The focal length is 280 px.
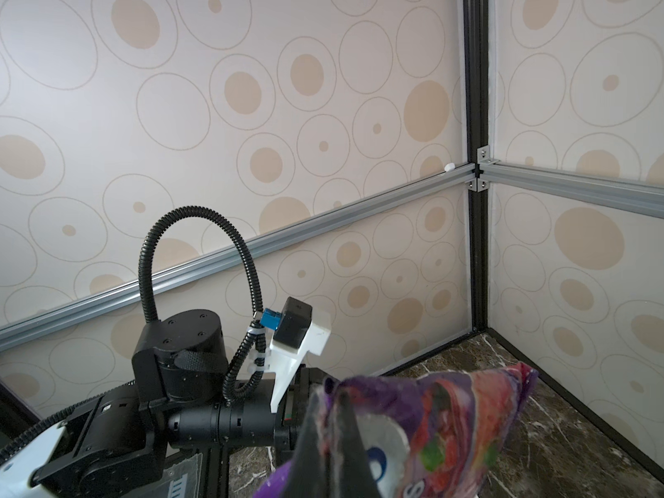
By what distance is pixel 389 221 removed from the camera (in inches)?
24.65

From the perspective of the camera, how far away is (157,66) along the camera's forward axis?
414mm

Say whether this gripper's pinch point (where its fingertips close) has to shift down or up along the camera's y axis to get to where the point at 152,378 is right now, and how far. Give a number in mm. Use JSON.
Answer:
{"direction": "down", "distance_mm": 52}

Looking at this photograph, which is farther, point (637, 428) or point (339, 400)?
point (637, 428)

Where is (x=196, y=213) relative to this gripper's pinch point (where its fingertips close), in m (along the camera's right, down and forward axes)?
(-0.123, -0.081, 0.160)

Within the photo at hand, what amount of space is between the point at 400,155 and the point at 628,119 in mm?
327

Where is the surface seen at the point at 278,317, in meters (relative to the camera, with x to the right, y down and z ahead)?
(-0.048, 0.058, 0.251)

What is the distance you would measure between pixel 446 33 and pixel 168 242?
0.63 metres

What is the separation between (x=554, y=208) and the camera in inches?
19.98

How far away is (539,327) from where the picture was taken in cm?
62.9

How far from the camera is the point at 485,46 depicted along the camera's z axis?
0.52m

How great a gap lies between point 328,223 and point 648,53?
0.48 meters

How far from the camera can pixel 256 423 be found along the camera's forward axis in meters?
0.26

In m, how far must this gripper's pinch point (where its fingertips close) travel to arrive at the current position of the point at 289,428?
0.18

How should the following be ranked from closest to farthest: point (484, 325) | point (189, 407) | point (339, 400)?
point (339, 400) < point (189, 407) < point (484, 325)

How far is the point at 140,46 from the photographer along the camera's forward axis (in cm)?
40.1

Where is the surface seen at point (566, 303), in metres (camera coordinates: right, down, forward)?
(0.460, 0.100, 0.548)

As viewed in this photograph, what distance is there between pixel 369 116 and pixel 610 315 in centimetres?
53.2

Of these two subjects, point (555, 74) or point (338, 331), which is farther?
point (338, 331)

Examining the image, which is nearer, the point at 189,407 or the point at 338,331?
the point at 189,407

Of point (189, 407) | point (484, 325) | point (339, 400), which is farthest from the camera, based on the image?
point (484, 325)

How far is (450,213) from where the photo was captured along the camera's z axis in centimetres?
66.9

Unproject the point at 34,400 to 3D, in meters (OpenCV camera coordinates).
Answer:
(-0.571, 0.272, 0.533)

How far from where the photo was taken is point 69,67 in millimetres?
387

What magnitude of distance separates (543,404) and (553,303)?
19.5 cm

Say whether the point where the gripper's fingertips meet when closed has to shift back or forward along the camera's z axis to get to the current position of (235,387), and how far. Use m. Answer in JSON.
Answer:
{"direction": "forward", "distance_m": 0.170}

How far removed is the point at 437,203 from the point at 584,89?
297mm
